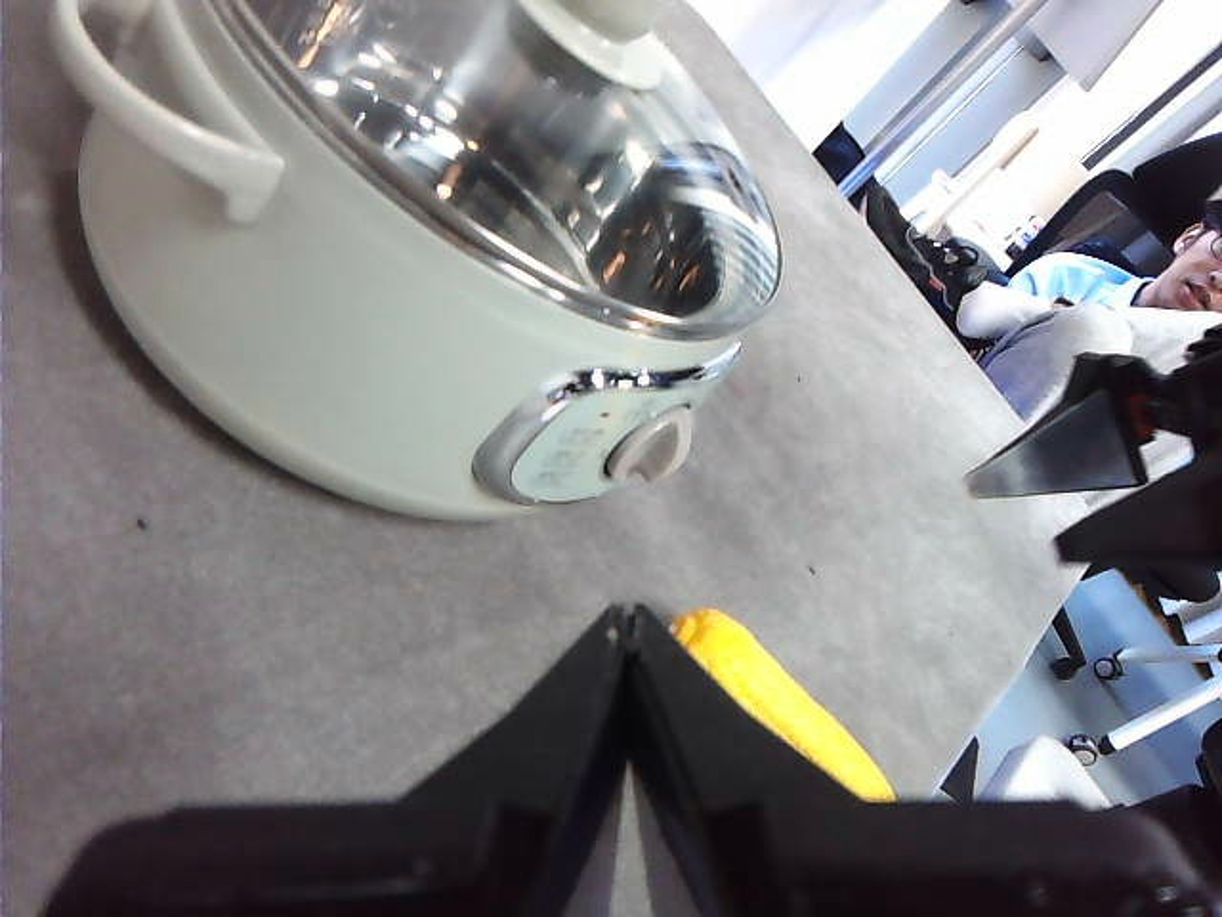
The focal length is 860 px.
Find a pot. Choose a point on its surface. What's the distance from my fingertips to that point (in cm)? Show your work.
Where the fingertips would meet: at (624, 634), depth ≈ 13.3 cm
Pot: at (447, 249), depth ≈ 23.8 cm
Ahead = object depth - fingertip depth = 23.8 - 13.3 = 10.5 cm
Right of the fingertips ≈ -4.9 cm
Down from the fingertips ≈ -8.5 cm
Total distance = sqrt(ahead^2 + right^2 + down^2) = sqrt(10.5^2 + (-4.9)^2 + (-8.5)^2) = 14.4 cm
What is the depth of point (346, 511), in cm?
32.7
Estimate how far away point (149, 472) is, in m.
0.288
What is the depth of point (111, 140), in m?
0.272
